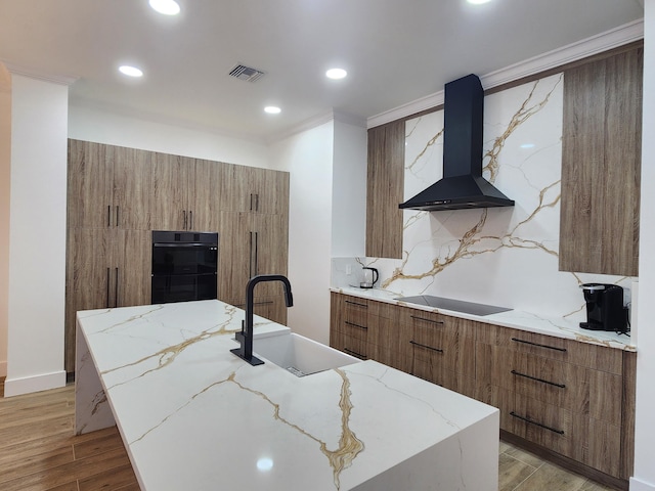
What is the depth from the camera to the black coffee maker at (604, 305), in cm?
220.9
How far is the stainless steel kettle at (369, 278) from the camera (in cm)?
406.6
